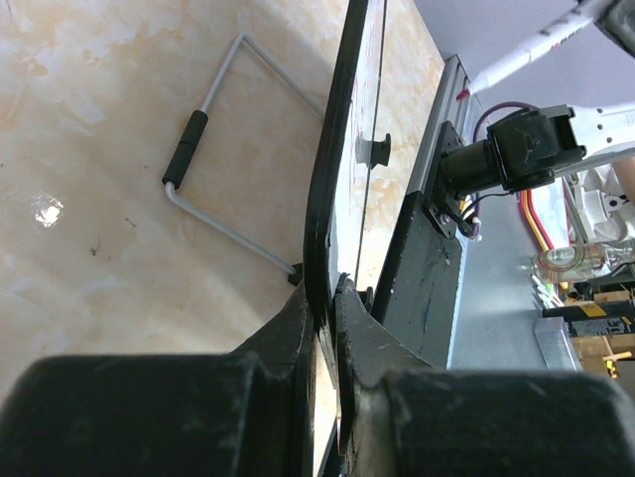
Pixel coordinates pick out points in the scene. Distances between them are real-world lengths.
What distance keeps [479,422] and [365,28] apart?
11.4 cm

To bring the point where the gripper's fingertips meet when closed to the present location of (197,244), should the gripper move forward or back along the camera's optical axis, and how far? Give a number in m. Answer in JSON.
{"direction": "forward", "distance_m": 0.074}

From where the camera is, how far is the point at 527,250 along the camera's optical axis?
81.0 cm

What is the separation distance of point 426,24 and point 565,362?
65.3 centimetres

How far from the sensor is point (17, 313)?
15.4cm

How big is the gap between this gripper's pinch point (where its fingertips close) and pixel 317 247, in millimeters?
68

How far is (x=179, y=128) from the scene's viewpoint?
0.757 feet

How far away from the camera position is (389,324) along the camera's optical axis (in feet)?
1.159

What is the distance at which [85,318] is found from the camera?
0.564 ft

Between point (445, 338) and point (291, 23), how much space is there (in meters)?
0.350

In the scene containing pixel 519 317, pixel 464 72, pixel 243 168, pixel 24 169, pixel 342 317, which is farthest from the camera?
pixel 464 72

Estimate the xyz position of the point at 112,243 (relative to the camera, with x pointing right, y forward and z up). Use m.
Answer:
(-0.102, 0.188, -0.002)

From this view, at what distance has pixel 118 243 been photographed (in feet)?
0.622

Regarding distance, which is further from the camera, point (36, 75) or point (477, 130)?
point (477, 130)

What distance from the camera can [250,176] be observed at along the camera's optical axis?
0.266 metres

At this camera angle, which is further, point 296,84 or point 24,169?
point 296,84

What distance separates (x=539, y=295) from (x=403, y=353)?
84.4 centimetres

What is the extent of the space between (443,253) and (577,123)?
0.203 m

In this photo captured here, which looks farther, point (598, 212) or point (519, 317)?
point (598, 212)

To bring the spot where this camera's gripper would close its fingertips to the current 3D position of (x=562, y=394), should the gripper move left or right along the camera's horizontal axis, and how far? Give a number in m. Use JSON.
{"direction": "right", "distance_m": 0.018}

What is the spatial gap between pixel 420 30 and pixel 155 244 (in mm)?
569

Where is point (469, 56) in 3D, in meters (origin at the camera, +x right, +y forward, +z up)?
(0.267, 0.697, 0.332)

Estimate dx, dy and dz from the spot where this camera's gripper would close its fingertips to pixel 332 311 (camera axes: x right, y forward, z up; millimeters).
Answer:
(2, -41, -1)

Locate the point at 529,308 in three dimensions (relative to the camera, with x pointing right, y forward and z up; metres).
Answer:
(0.389, 0.723, -0.130)

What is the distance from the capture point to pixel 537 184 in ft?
1.413

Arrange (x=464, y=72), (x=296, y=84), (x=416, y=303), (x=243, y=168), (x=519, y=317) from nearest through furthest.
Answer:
(x=243, y=168) → (x=296, y=84) → (x=416, y=303) → (x=519, y=317) → (x=464, y=72)

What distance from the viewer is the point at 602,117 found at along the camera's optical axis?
0.431m
